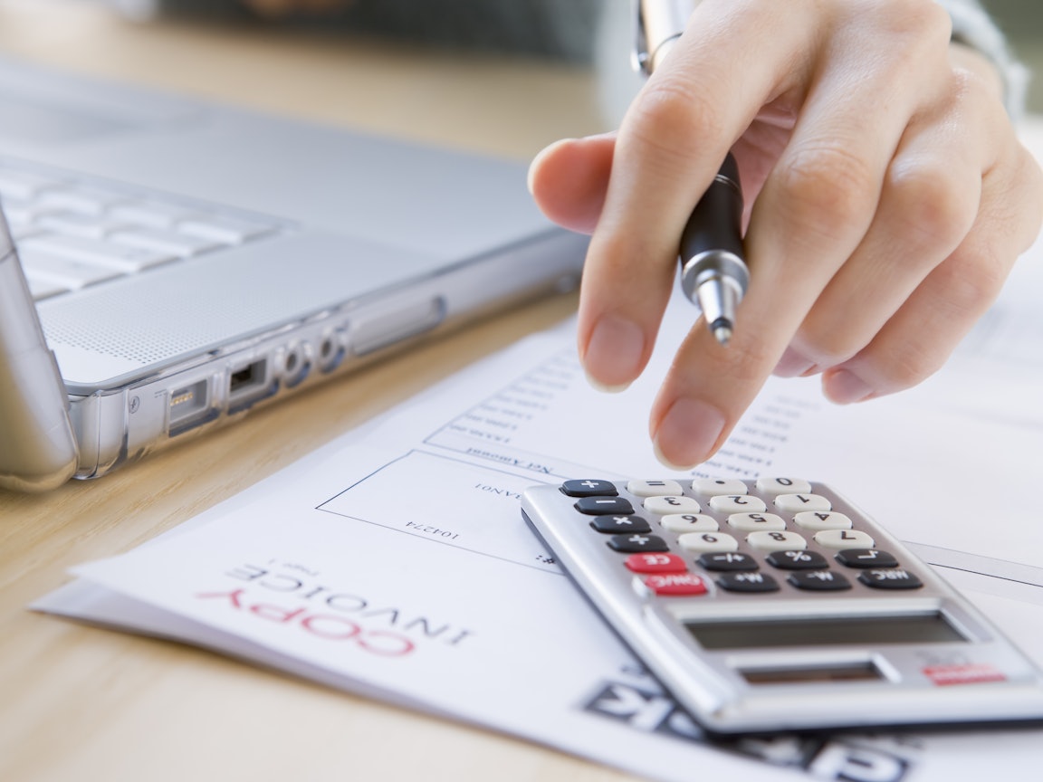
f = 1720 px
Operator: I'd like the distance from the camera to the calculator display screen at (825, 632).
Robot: ~285 millimetres
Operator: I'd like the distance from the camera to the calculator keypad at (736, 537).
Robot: ~311 millimetres
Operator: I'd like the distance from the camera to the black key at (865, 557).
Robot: ~305 millimetres
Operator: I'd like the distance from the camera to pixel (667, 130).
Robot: ~311 millimetres
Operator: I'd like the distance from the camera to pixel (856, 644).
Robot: ~281 millimetres
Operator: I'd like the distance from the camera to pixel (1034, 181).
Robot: ~370 millimetres
